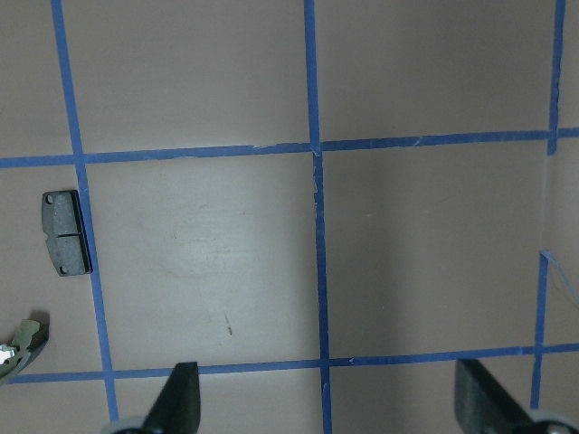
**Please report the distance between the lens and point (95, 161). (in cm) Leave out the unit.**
42.5

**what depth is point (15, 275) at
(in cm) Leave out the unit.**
44.4

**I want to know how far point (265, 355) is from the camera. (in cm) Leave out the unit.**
46.7

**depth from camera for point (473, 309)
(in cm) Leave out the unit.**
46.2

